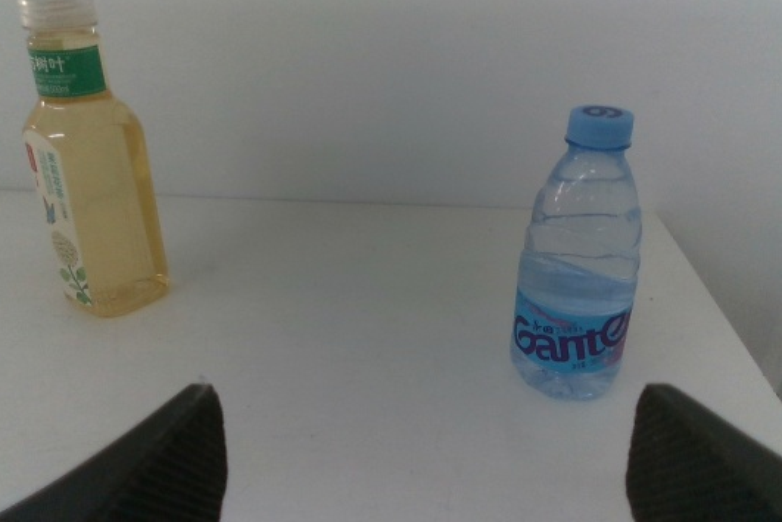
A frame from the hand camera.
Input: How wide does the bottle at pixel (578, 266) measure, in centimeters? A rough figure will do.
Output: 6
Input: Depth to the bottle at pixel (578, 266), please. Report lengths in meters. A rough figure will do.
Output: 0.35
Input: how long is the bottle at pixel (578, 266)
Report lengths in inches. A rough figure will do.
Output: 6
